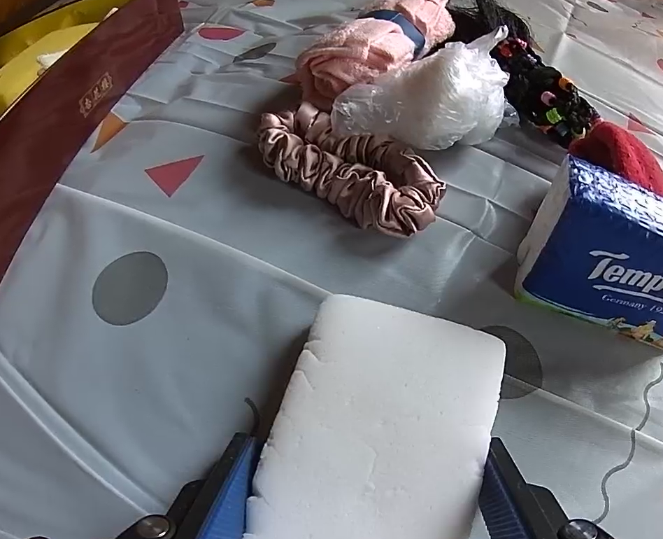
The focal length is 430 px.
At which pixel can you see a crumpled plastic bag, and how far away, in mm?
(426,98), 152 mm

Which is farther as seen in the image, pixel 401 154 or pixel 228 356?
pixel 401 154

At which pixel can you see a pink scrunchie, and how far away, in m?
(349,175), 0.161 m

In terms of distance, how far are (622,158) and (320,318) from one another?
122 mm

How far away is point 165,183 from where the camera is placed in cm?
18.1

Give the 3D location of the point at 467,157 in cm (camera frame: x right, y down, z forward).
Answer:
(6.2, -5.3, 19.0)

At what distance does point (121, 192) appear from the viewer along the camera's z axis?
180 mm

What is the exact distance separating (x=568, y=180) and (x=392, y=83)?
0.257 ft

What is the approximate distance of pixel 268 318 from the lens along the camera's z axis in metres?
0.142

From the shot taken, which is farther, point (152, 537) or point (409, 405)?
point (409, 405)

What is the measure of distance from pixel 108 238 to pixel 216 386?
8.4 centimetres

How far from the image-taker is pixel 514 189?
0.179 m

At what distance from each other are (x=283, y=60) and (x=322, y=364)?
20.4cm

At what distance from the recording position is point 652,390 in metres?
0.123

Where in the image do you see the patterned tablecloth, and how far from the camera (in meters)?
(146, 389), 0.127 meters

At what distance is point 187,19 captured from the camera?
1.005 ft

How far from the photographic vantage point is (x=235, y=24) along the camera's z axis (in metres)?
0.291

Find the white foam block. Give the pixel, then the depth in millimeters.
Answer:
[380, 473], 95 millimeters

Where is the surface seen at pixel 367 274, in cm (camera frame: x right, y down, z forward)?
(1.3, 0.2, 15.2)

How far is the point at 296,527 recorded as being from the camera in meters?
0.090

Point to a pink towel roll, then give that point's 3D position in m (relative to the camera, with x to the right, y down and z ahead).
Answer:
[370, 42], at (0.015, -0.102, 0.173)

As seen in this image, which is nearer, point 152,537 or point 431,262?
point 152,537

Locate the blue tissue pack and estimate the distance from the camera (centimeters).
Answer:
[629, 269], 11.2 centimeters
